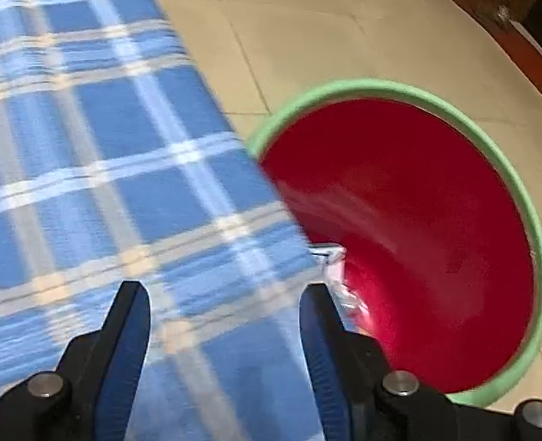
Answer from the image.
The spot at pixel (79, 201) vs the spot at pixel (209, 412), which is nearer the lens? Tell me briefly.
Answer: The spot at pixel (209, 412) is in front.
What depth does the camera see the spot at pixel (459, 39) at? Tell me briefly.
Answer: Looks like 179.2cm.
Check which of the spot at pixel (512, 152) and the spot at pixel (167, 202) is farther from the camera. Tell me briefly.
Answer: That's the spot at pixel (512, 152).
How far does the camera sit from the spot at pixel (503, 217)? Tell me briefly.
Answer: It's 35.2cm away.
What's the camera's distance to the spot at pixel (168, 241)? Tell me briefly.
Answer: The spot at pixel (168, 241) sits about 20.1cm away.
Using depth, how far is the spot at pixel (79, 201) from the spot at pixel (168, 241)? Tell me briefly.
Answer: Best guess: 4.4cm.
